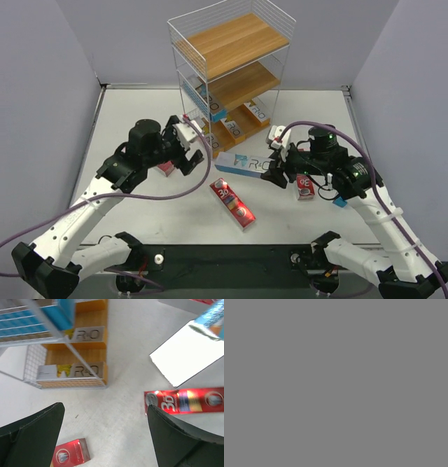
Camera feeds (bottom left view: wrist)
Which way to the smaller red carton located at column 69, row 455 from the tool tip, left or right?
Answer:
For the smaller red carton located at column 69, row 455, it's left.
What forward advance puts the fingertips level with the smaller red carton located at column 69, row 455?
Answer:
Still 2.5cm.
